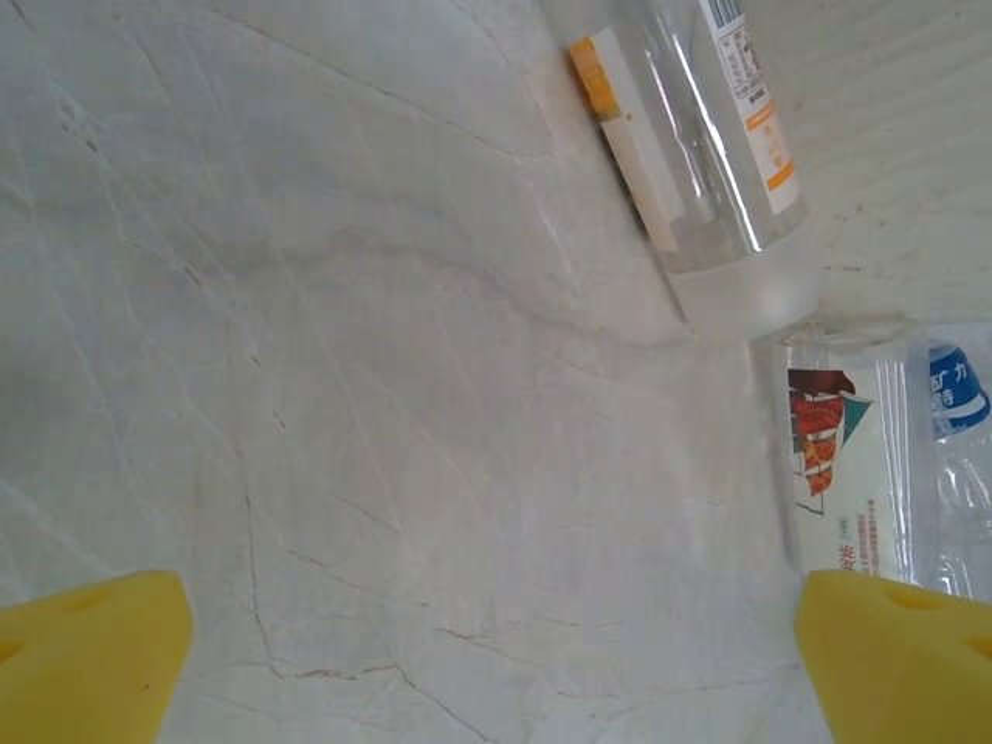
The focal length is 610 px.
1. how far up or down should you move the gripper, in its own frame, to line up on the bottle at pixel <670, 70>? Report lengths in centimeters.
The gripper should go 7.5 cm up.
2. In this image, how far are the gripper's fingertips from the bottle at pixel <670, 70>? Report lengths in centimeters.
That's about 18.6 cm.
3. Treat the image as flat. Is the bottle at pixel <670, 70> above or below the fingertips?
The bottle at pixel <670, 70> appears above the fingertips in the image.
